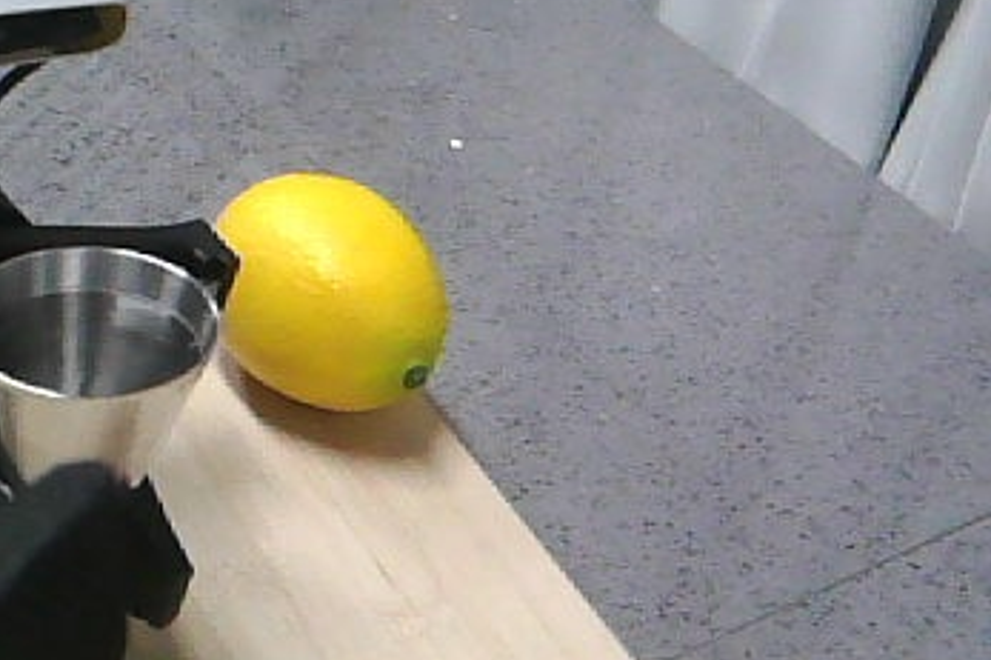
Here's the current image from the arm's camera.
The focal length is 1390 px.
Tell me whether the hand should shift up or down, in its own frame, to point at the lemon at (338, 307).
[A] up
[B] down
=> B
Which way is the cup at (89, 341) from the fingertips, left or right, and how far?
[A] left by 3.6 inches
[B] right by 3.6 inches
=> A
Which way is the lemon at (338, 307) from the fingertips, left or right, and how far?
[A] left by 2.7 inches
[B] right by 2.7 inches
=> A
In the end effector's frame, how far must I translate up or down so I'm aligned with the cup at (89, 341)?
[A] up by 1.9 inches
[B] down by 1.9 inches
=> B
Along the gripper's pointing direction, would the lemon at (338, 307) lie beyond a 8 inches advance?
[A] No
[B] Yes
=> B
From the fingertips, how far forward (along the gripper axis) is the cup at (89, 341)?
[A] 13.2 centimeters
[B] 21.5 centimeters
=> A
